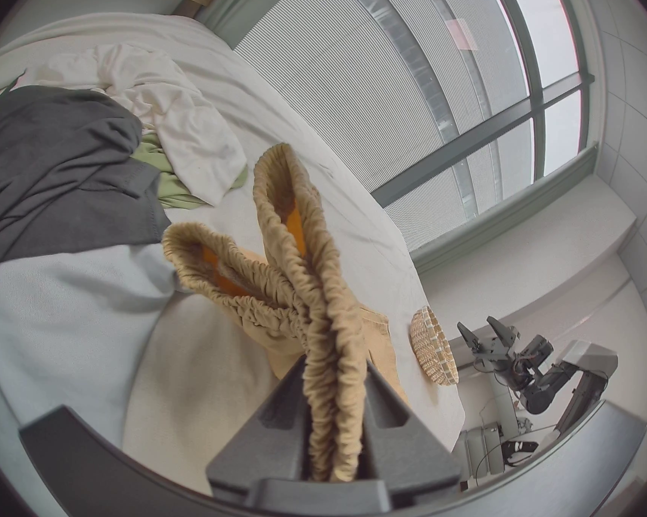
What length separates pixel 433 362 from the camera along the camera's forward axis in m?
0.46

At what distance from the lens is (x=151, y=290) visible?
0.393 ft

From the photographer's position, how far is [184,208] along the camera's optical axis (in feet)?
0.62

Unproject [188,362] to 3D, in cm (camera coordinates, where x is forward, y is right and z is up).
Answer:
(13.4, -11.2, -8.7)

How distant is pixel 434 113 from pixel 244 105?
122.6 cm

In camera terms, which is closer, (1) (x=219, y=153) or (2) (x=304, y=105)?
(1) (x=219, y=153)

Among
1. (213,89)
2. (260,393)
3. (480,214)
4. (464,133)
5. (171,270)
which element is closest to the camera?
(171,270)

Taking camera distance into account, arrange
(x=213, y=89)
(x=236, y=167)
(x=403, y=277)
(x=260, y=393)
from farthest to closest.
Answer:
(x=403, y=277), (x=213, y=89), (x=236, y=167), (x=260, y=393)

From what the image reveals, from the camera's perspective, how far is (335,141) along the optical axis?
1.12 meters

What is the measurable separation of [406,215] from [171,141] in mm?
1604

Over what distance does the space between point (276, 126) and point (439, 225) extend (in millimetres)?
1631

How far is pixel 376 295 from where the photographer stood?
0.49 metres

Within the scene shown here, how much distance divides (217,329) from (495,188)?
209.5 cm

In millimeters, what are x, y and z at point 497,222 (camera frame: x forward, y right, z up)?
(1443, 1637, 331)

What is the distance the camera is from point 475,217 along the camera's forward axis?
1.51m

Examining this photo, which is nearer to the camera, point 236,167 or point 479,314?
point 236,167

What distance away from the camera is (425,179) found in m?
1.24

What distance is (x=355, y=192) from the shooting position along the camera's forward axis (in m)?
0.86

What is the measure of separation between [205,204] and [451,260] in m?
2.17

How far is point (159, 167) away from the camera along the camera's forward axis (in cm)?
15.9

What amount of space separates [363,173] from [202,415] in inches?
57.62

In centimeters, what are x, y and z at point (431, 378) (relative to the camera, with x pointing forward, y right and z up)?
(47.2, 31.2, -35.1)
